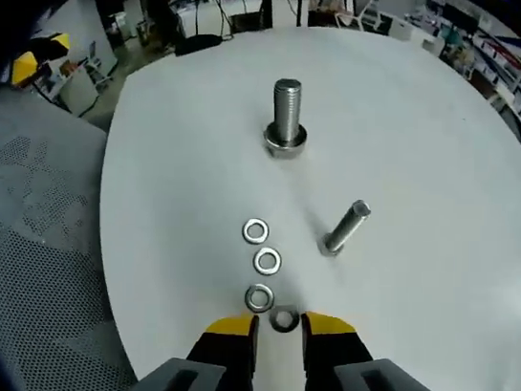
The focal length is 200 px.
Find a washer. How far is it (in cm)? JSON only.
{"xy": [266, 251], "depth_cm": 14.1}
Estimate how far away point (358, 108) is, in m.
0.203
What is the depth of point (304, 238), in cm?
14.5
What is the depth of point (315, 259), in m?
0.139
